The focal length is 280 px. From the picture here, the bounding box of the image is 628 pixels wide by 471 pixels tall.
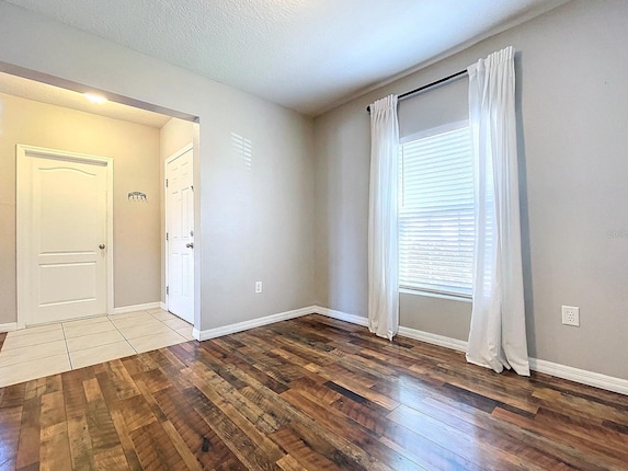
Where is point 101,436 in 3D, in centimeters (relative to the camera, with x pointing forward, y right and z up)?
(141, -110, -103)

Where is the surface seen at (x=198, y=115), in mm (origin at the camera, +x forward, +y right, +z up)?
(2782, -1169, 1212)

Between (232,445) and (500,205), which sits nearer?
(232,445)

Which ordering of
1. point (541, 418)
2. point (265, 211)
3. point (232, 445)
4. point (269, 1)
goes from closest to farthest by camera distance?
point (232, 445) < point (541, 418) < point (269, 1) < point (265, 211)

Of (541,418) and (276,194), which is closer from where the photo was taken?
(541,418)

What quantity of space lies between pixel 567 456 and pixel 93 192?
4943mm

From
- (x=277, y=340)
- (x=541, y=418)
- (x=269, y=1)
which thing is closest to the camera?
(x=541, y=418)

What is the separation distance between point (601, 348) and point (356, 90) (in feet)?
10.0

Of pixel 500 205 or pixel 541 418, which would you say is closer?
pixel 541 418

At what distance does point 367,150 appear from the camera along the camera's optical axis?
3.28 meters

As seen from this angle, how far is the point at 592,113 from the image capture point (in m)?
2.00

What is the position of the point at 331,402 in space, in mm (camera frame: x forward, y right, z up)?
(1751, 101, -1022)

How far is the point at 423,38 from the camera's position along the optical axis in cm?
239

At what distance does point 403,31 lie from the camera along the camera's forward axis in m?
2.28

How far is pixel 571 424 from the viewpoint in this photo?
159 centimetres

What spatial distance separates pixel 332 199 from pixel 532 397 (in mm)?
2603

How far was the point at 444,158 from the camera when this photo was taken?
106 inches

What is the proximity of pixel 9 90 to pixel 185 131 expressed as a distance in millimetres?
1830

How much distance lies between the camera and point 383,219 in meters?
2.96

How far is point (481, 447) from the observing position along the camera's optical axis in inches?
55.5

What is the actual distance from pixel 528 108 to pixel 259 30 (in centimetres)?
215

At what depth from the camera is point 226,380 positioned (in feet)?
6.59

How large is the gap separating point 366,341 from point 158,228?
3.42m
